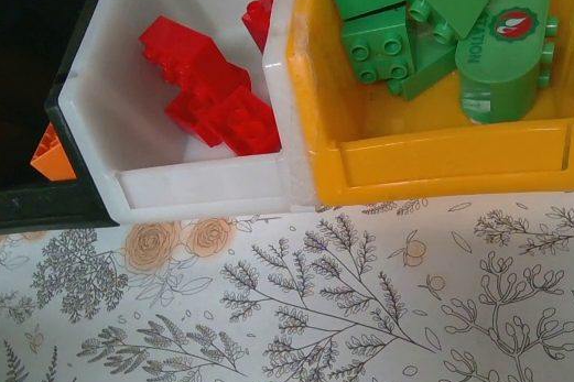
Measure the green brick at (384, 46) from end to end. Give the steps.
Actual span ~ 3.2 cm
Edges: (349, 57), (414, 38)
Apparent span = sqrt((414 - 349)**2 + (57 - 38)**2) = 68 px
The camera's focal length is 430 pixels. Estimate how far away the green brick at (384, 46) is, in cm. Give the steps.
Depth = focal length * actual span / apparent span = 430 * 3.2 / 68 = 20.2 cm
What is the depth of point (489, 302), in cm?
18.9
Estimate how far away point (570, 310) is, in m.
0.178
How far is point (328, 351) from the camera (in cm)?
20.2
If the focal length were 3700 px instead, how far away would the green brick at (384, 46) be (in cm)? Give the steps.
Depth = focal length * actual span / apparent span = 3700 * 3.2 / 68 = 174.1 cm
